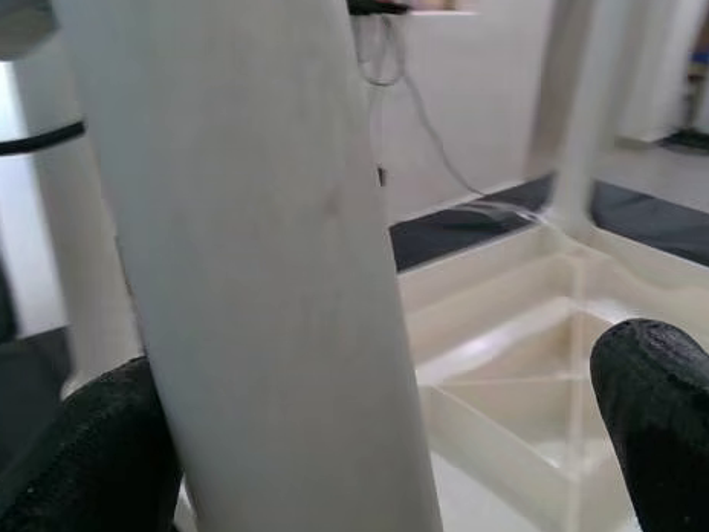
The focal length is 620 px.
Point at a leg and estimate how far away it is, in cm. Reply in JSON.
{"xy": [269, 282], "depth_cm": 7.3}
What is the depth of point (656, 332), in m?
0.09
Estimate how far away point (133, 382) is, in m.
0.08
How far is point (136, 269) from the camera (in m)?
0.08
